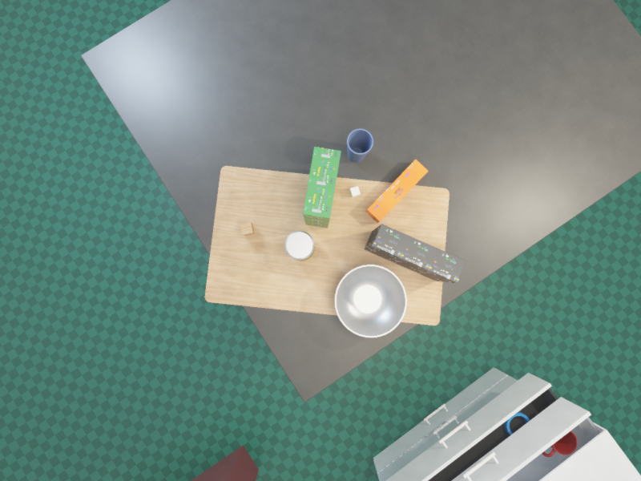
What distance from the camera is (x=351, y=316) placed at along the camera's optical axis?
1011 millimetres

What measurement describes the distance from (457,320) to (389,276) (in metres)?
1.10

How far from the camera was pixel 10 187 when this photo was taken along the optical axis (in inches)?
77.14

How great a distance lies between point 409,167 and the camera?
1.02m

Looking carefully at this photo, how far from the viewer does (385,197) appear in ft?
3.34

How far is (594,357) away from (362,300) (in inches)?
63.84

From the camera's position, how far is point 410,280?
103.8cm

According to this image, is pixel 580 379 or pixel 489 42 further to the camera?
pixel 580 379

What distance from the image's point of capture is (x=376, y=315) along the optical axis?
1.02m

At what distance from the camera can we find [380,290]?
1.03 meters

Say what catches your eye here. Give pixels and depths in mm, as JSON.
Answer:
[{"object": "box", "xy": [321, 187], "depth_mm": 853}, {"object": "cup", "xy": [359, 144], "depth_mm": 1043}, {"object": "can", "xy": [300, 245], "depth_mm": 933}]

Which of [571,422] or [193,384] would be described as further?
[193,384]

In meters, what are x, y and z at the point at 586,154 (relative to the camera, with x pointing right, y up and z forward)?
(0.763, 0.247, 1.069)

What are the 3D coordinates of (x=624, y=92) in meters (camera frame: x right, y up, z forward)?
(0.886, 0.431, 1.085)

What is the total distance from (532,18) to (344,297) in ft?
3.25

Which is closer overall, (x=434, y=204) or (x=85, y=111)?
(x=434, y=204)

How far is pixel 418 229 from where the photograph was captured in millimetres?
1049

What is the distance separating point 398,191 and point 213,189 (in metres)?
0.52
